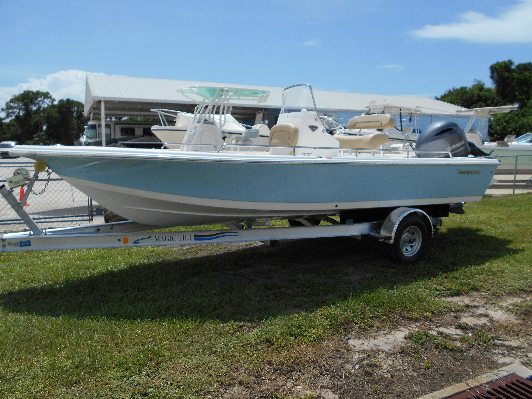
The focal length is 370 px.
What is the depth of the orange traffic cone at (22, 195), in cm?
421.9
